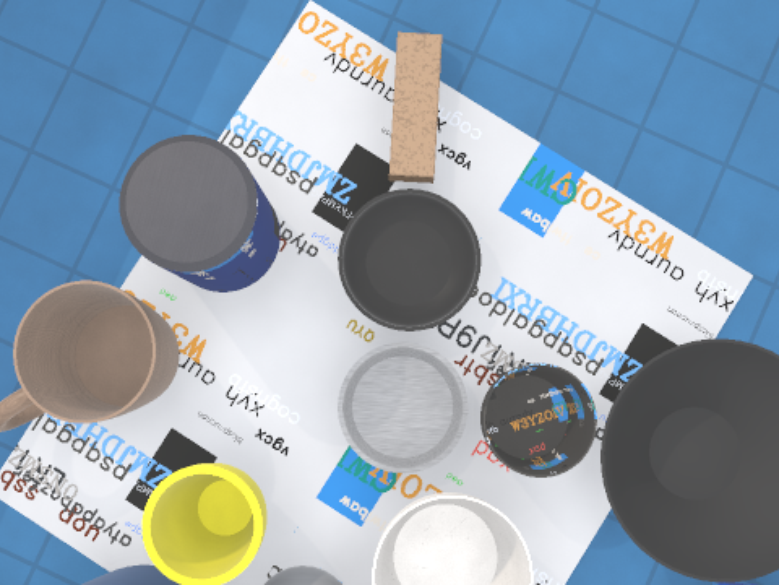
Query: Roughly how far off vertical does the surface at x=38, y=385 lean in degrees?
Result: 2 deg.
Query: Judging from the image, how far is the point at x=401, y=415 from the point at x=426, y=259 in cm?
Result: 9cm.
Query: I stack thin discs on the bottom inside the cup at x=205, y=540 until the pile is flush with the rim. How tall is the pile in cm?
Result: 8cm.
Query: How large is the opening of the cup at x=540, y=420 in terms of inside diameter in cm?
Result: 6cm.
